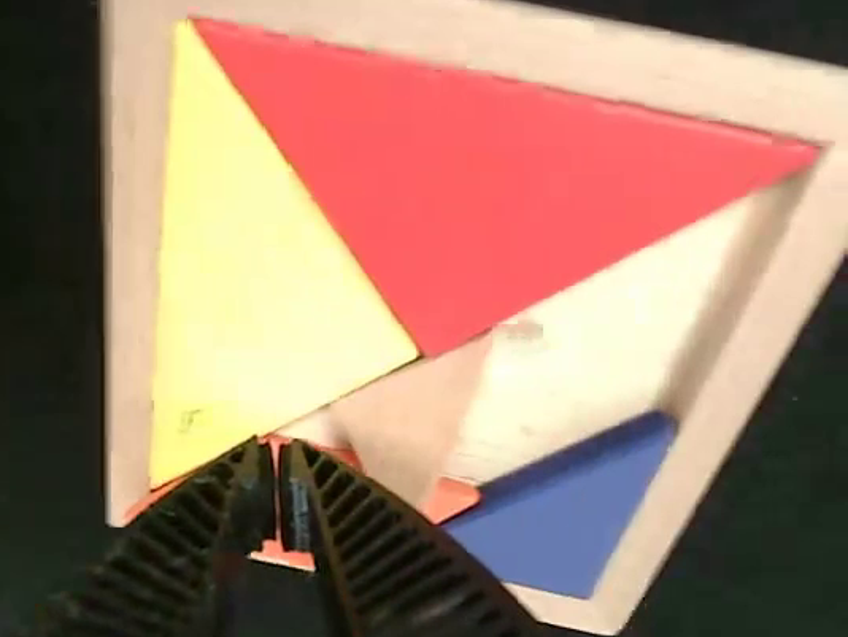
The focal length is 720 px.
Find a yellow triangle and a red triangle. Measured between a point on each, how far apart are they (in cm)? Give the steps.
Yellow triangle: pixel (273, 326), depth ≈ 13.8 cm
Red triangle: pixel (478, 193), depth ≈ 12.0 cm
Gap across the image ≈ 4.1 cm
Depth gap = 13.8 - 12.0 = 1.8 cm
Distance = √(gap across the image² + depth gap²) = √(4.1² + 1.8²) = 4.5 cm
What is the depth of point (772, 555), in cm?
16.1
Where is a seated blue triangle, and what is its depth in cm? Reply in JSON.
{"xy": [547, 526], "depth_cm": 15.6}
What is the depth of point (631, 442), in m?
0.143
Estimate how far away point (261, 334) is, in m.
0.140
